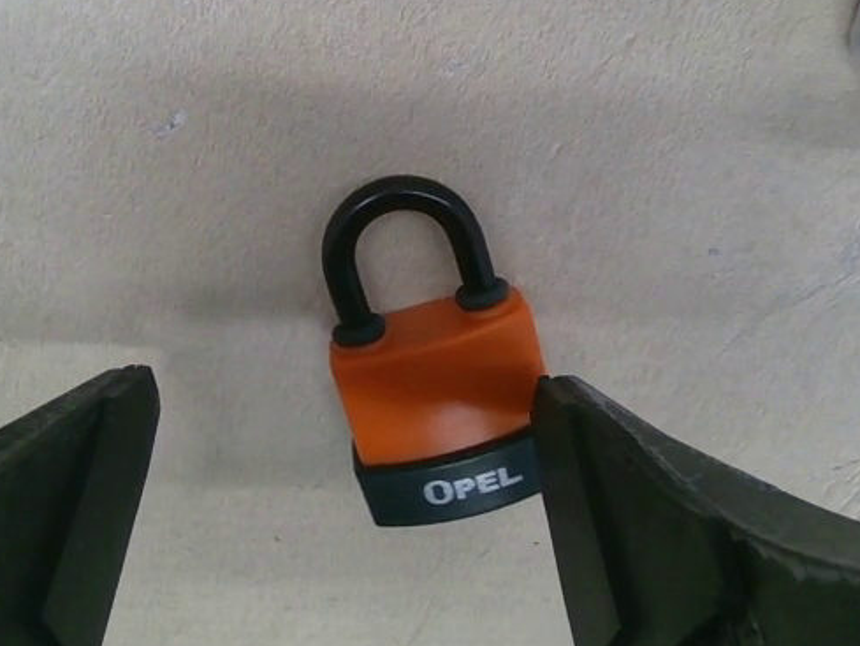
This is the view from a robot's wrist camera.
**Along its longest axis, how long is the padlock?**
71 millimeters

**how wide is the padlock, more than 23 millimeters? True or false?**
true

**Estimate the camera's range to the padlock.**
154 millimeters

